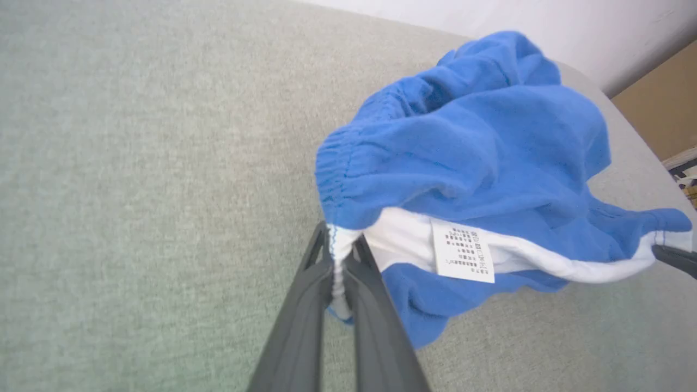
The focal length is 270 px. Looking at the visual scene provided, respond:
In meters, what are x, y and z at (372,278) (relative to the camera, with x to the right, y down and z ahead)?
(0.007, 0.025, 0.074)

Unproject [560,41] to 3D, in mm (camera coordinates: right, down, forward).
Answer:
(526, -365, 636)

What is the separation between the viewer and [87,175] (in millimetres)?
127

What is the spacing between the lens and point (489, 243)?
146 mm

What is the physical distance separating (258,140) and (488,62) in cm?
14.0

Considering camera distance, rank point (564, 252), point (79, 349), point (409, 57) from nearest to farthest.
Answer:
point (79, 349), point (564, 252), point (409, 57)

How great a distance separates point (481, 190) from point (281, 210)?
10.7 cm

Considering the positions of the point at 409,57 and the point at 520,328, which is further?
the point at 409,57

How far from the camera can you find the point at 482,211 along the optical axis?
0.455 feet

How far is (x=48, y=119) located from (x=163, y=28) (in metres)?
0.106

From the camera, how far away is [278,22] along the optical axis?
0.248 m

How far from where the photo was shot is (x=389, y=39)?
296 mm

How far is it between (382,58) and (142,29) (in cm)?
19.8

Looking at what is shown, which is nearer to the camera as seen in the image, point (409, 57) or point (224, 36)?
point (224, 36)

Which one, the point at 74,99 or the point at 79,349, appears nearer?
the point at 79,349

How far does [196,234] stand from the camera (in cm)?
13.0

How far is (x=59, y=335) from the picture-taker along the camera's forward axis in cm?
9.9

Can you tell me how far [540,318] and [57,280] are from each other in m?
0.269

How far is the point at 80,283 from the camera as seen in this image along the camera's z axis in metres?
0.108

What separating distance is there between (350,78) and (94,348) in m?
0.226

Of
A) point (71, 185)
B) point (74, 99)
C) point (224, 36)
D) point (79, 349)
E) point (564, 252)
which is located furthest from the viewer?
point (224, 36)

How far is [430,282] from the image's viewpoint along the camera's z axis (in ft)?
0.423

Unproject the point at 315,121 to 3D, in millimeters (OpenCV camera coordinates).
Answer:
(-22, -48, 188)
